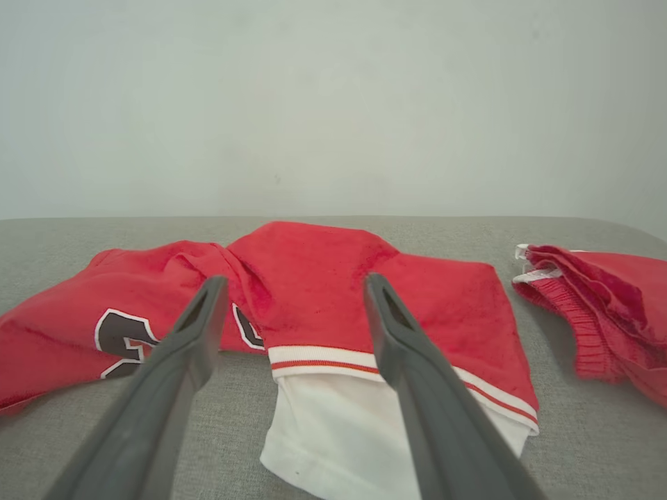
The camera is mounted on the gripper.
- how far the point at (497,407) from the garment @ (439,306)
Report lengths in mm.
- 67 millimetres
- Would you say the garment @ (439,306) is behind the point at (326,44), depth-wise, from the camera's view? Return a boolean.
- false
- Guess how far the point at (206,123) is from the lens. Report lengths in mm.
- 588 millimetres
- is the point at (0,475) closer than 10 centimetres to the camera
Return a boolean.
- false
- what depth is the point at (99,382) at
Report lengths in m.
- 0.220 metres
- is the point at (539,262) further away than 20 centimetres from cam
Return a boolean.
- true
